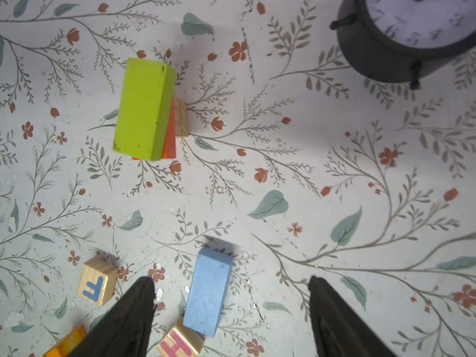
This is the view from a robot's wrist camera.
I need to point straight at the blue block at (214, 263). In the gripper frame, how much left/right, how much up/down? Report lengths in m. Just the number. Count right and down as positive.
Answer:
(-0.013, 0.067)
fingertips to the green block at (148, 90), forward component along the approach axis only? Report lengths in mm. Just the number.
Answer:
91
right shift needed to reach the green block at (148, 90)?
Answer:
no
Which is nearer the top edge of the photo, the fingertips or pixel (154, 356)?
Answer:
the fingertips
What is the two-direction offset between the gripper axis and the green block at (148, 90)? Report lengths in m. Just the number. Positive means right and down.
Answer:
(-0.052, -0.058)
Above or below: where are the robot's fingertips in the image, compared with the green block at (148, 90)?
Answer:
below
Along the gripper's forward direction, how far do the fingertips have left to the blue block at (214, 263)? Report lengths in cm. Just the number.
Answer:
7.1
